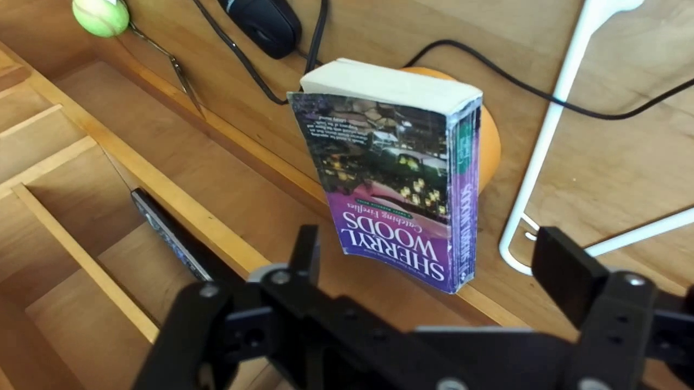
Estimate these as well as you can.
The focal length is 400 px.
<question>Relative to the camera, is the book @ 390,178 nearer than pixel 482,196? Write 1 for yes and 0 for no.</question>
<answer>1</answer>
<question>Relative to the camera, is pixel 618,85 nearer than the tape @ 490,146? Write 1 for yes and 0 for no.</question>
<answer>1</answer>
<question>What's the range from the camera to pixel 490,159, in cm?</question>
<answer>28.0 centimetres.</answer>
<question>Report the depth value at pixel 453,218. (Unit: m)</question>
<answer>0.248 metres.</answer>
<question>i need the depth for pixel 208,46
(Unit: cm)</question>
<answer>46.5 centimetres.</answer>
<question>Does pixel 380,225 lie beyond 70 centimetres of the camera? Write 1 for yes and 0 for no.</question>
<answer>0</answer>
